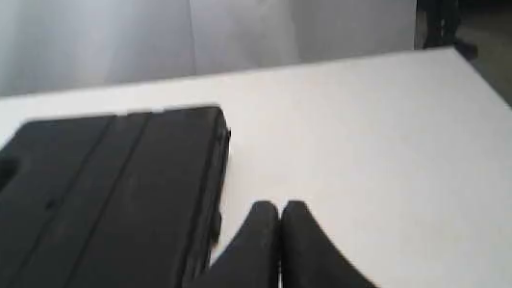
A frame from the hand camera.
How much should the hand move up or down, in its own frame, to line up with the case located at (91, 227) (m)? 0.116 metres down
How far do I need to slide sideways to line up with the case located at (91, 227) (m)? 0.132 metres left
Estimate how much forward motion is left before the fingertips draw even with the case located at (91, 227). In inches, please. 8.1 inches
